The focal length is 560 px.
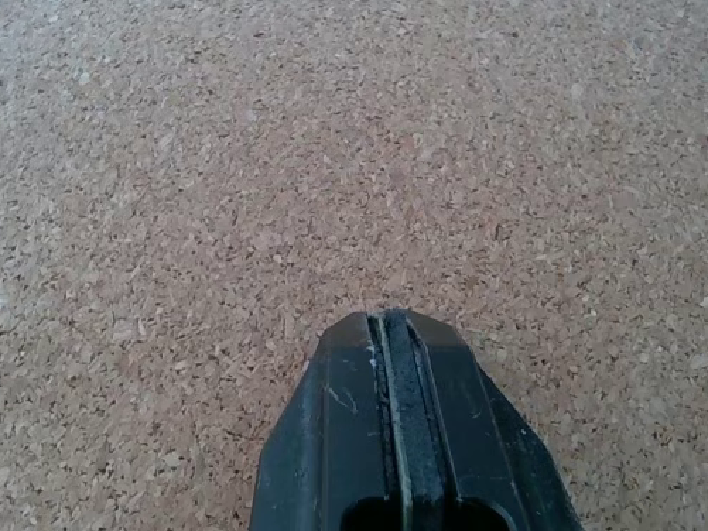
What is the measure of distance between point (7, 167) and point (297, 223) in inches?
2.86

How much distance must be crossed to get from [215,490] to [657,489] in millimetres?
74

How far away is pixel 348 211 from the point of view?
12.3 cm

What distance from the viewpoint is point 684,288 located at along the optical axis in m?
0.113

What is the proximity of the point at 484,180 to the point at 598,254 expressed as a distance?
29mm

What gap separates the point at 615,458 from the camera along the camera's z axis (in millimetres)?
96

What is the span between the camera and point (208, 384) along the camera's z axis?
0.334ft

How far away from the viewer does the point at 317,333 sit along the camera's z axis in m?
0.107

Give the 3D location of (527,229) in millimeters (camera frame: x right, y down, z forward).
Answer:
(37, -8, 120)

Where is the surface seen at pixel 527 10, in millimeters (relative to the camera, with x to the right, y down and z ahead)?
(48, -71, 158)

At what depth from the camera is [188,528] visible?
89 mm

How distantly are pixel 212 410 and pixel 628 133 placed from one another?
0.113 meters

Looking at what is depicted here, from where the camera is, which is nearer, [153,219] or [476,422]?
[476,422]

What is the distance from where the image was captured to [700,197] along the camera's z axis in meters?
0.125

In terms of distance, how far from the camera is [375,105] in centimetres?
14.0

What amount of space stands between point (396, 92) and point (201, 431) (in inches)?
3.69

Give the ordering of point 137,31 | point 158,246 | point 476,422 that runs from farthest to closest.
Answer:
1. point 137,31
2. point 158,246
3. point 476,422

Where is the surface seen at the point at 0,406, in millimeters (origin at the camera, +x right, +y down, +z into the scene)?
(-66, 26, 100)

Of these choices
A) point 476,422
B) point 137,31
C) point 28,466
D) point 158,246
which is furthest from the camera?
point 137,31

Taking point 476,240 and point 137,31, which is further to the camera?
point 137,31

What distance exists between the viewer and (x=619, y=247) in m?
0.118

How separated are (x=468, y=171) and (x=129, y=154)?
0.080 m

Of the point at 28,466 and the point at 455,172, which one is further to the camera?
the point at 455,172
